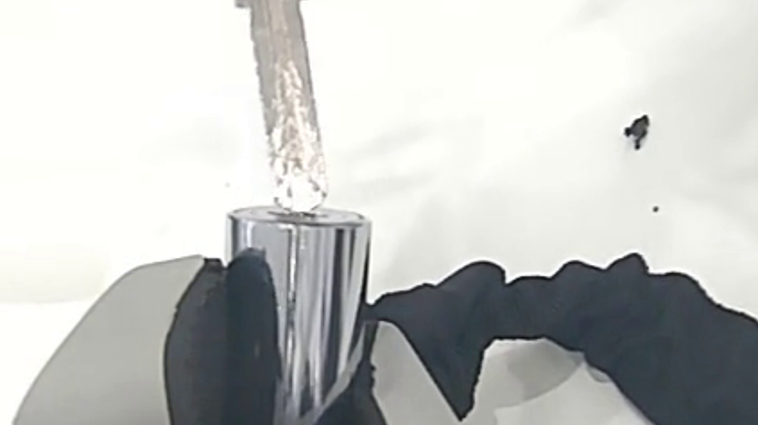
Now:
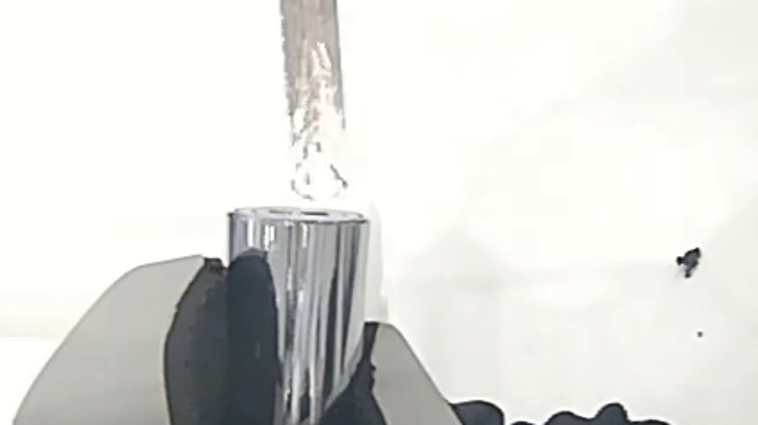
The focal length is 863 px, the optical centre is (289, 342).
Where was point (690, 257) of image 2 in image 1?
[638, 126]
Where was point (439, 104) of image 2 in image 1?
out of view
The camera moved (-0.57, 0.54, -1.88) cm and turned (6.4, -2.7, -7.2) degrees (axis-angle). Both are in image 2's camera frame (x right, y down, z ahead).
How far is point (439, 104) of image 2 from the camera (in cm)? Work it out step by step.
In image 1: out of view, so can't triangulate
Depth ≈ 39.5 cm
